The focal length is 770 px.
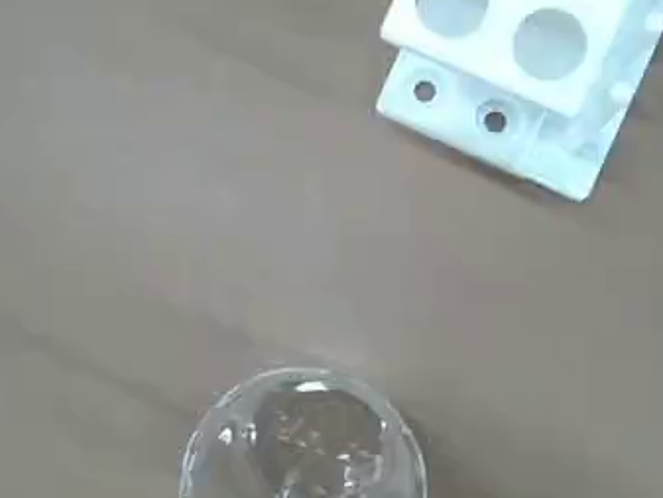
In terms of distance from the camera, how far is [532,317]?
0.34m

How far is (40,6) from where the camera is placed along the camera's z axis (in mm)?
356

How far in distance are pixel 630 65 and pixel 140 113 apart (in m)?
0.22

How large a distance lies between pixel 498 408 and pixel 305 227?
4.57 inches

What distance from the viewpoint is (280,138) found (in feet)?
1.14

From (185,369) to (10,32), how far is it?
0.18 m

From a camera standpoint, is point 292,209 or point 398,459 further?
point 292,209

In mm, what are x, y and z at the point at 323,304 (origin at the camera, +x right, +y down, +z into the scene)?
(-4, 25, 338)

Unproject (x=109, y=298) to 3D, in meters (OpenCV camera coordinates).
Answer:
(-0.100, 0.022, 0.341)

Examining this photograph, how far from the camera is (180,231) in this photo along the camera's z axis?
343 mm

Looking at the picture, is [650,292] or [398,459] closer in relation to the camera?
[398,459]

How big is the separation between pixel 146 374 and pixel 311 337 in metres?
0.08

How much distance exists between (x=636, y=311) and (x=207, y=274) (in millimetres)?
189

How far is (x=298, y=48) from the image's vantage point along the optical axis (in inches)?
13.78

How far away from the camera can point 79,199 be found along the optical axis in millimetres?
346

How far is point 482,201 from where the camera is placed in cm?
34.1

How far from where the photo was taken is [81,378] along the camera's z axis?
0.34 meters

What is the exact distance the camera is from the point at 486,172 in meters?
0.34

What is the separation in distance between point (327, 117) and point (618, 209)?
0.440 ft

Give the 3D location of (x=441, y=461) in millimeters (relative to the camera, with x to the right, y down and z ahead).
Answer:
(48, 93, 330)

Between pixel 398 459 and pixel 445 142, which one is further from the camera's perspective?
pixel 445 142
